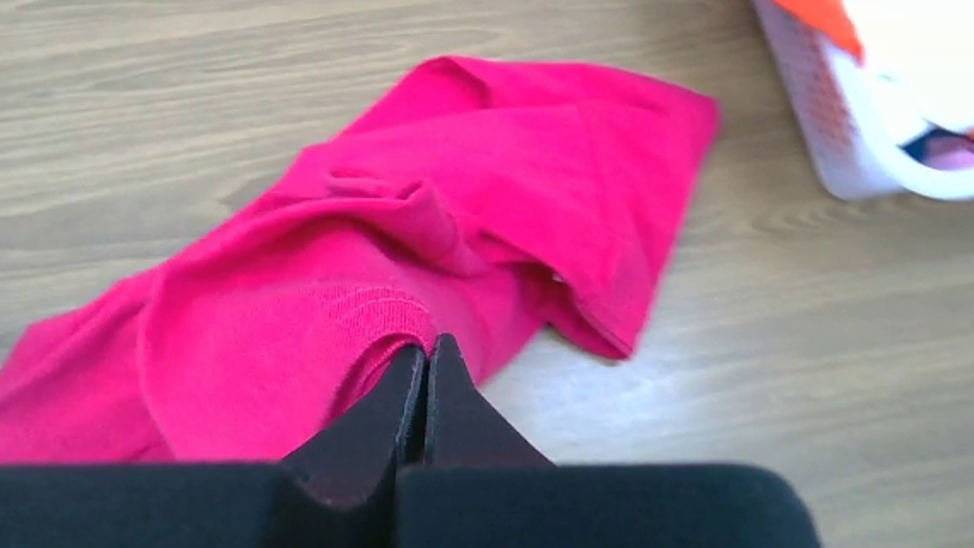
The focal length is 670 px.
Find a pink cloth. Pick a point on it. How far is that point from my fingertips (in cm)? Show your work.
Where the fingertips would meet: pixel (429, 352), depth: about 14.9 cm
Pink cloth: pixel (504, 200), depth: about 37.1 cm
Forward = object depth - fingertip depth = 37.1 - 14.9 = 22.2 cm
Right of the fingertips: about 3.2 cm
Down from the fingertips: about -5.4 cm
Distance = sqrt(forward^2 + right^2 + down^2) = sqrt(22.2^2 + 3.2^2 + (-5.4)^2) = 23.1 cm
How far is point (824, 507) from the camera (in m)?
0.369
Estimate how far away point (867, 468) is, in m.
0.376
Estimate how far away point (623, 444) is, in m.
0.378
